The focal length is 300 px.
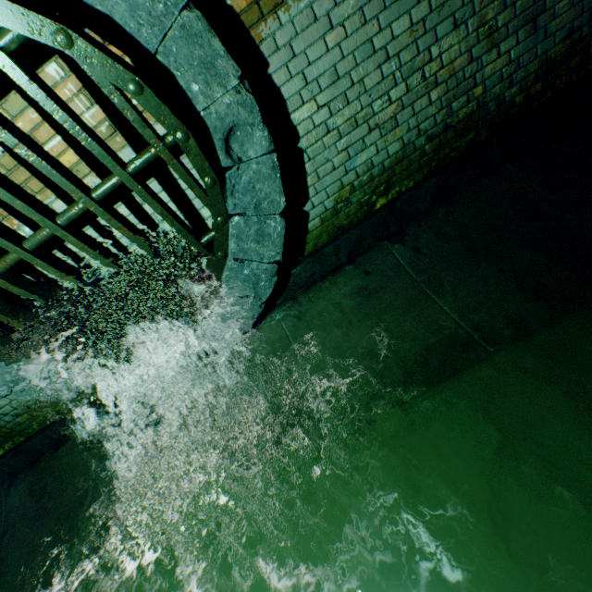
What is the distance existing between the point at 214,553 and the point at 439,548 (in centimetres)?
155

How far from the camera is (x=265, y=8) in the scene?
6.32 ft

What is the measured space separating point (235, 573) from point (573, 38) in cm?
483

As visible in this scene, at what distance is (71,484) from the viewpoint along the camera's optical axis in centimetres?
309

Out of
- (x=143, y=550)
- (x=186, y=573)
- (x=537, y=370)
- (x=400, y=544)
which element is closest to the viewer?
(x=400, y=544)

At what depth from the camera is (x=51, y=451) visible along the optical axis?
132 inches

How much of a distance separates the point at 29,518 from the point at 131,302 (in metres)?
2.65

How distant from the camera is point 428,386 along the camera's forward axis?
2037 millimetres

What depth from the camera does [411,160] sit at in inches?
106

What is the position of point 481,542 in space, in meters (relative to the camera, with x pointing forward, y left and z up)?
(1.49, -0.93, -1.24)

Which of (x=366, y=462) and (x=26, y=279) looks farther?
(x=26, y=279)

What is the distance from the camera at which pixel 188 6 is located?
1.66m

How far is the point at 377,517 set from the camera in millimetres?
1776

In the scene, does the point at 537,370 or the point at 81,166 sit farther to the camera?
the point at 81,166

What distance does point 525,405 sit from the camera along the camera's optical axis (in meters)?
1.78

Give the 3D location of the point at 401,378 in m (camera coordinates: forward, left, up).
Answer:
(2.16, -0.77, -0.60)

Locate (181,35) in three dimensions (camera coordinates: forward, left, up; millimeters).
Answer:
(1699, 656, 1495)

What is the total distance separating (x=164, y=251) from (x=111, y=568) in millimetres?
2580

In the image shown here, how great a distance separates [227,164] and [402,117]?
1538 mm

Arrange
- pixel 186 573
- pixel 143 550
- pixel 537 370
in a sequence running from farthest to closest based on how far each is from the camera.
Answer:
pixel 143 550
pixel 186 573
pixel 537 370

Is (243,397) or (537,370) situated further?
(243,397)

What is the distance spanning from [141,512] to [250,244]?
248cm

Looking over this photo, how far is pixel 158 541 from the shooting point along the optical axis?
90.9 inches
